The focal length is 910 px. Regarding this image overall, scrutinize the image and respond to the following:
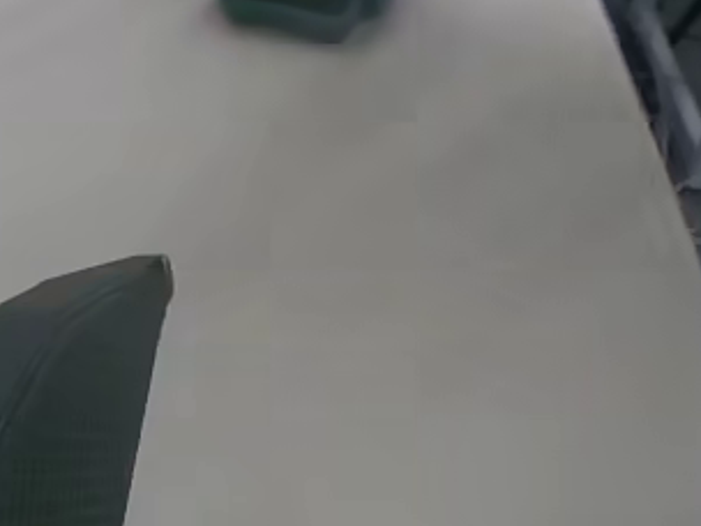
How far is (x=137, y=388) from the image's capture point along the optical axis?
9.2 cm

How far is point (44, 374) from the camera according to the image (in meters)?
0.07

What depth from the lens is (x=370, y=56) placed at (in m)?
0.47

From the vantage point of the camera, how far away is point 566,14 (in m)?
0.51

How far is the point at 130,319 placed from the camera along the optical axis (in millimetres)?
90

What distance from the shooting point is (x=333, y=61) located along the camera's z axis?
0.46 m

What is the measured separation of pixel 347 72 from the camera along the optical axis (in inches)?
17.77

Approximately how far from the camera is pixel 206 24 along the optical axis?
0.48 metres

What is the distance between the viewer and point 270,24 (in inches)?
18.80
